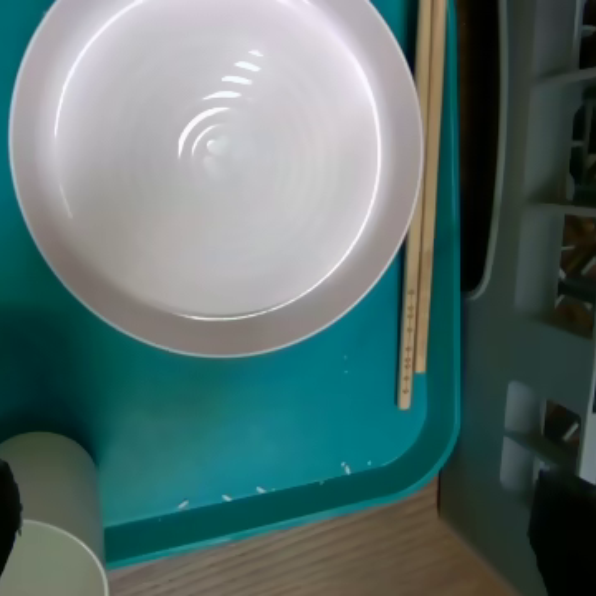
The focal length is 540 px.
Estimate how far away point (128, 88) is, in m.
0.239
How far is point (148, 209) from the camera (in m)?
0.254
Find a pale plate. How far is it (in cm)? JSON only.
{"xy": [217, 123], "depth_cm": 25.3}
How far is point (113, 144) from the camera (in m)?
0.243
